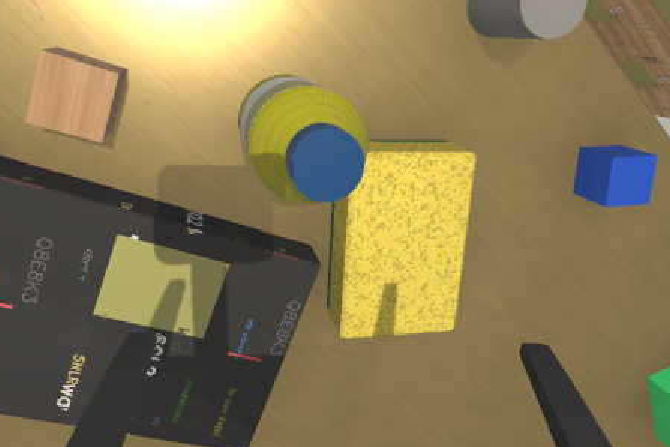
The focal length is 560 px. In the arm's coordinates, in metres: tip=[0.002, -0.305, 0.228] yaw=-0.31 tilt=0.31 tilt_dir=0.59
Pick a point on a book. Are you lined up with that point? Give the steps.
Book: at (89, 282)
Spot straight below the gripper: (261, 171)
Offset right in the picture ≈ -0.094 m
Offset up in the picture ≈ -0.051 m
Picture right, in the arm's axes = (cos(yaw), sin(yaw)) = (cos(-0.31), sin(-0.31)) = (0.952, -0.305)
Picture up, in the arm's axes = (-sin(yaw), cos(yaw)) = (0.305, 0.952)
Move = offset right × picture right + offset up × picture up = -0.094 × (0.952, -0.305) + (-0.051) × (0.305, 0.952) = (-0.105, -0.020) m
New position = tip + move = (0.002, -0.305) + (-0.105, -0.020) = (-0.103, -0.325) m
Distance to move = √((-0.105)² + (-0.020)²) = 0.107 m
Lined up (within 0.02 m)? 0.107 ≥ 0.02, so no
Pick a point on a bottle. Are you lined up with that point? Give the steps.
Bottle: at (303, 140)
Spot straight below the gripper: (261, 171)
Offset right in the picture ≈ 0.004 m
Offset up in the picture ≈ 0.040 m
Picture right, in the arm's axes = (cos(yaw), sin(yaw)) = (cos(-0.31), sin(-0.31)) = (0.952, -0.305)
Picture up, in the arm's axes = (-sin(yaw), cos(yaw)) = (0.305, 0.952)
Move = offset right × picture right + offset up × picture up = 0.004 × (0.952, -0.305) + 0.040 × (0.305, 0.952) = (0.016, 0.037) m
New position = tip + move = (0.002, -0.305) + (0.016, 0.037) = (0.018, -0.268) m
Distance to move = √(0.016² + 0.037²) = 0.040 m
Lined up (within 0.02 m)? 0.040 ≥ 0.02, so no
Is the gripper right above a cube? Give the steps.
Cube: at (75, 95)
Spot straight below the gripper: (261, 171)
Offset right in the picture ≈ -0.092 m
Offset up in the picture ≈ 0.047 m
Picture right, in the arm's axes = (cos(yaw), sin(yaw)) = (cos(-0.31), sin(-0.31)) = (0.952, -0.305)
Picture up, in the arm's axes = (-sin(yaw), cos(yaw)) = (0.305, 0.952)
Move = offset right × picture right + offset up × picture up = -0.092 × (0.952, -0.305) + 0.047 × (0.305, 0.952) = (-0.073, 0.073) m
New position = tip + move = (0.002, -0.305) + (-0.073, 0.073) = (-0.071, -0.232) m
Distance to move = √((-0.073)² + 0.073²) = 0.103 m
Lined up (within 0.02 m)? 0.103 ≥ 0.02, so no
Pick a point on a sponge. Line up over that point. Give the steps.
Sponge: at (400, 240)
Spot straight below the gripper: (261, 171)
Offset right in the picture ≈ 0.077 m
Offset up in the picture ≈ -0.033 m
Picture right, in the arm's axes = (cos(yaw), sin(yaw)) = (cos(-0.31), sin(-0.31)) = (0.952, -0.305)
Picture up, in the arm's axes = (-sin(yaw), cos(yaw)) = (0.305, 0.952)
Move = offset right × picture right + offset up × picture up = 0.077 × (0.952, -0.305) + (-0.033) × (0.305, 0.952) = (0.063, -0.055) m
New position = tip + move = (0.002, -0.305) + (0.063, -0.055) = (0.065, -0.360) m
Distance to move = √(0.063² + (-0.055)²) = 0.084 m
Already lined up (within 0.02 m)? 0.084 ≥ 0.02, so no
